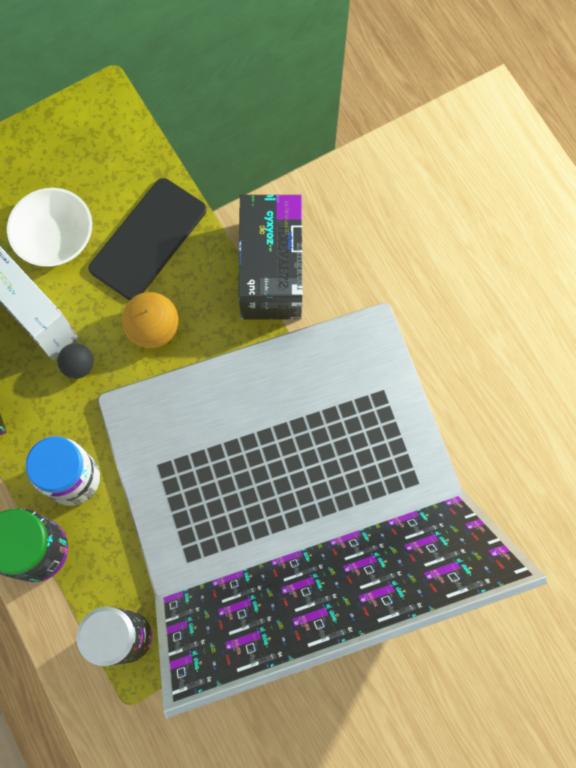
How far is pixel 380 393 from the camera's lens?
1.071 meters

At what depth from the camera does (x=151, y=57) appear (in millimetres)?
1434

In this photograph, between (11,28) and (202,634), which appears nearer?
(202,634)

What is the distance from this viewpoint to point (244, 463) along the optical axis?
1050 millimetres

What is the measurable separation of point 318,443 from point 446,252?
27.7 cm

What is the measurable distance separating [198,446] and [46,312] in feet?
0.707

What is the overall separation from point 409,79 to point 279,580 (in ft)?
4.961

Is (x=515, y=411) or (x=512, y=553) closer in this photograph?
(x=512, y=553)

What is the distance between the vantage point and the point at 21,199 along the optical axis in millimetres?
1115

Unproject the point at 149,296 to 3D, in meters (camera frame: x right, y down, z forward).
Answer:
(-0.152, -0.096, 1.058)

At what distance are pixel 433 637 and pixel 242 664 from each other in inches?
10.22

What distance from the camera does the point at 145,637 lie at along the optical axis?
37.95 inches

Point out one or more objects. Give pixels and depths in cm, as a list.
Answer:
- bowl (49, 226): 113.1 cm
- can (113, 636): 88.6 cm

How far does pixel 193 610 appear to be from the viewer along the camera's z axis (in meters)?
0.961

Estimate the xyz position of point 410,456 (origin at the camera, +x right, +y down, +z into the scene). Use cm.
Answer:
(13.4, 7.9, 105.4)

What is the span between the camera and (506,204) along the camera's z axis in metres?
1.145

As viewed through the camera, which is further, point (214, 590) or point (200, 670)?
point (214, 590)

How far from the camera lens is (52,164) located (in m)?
1.156
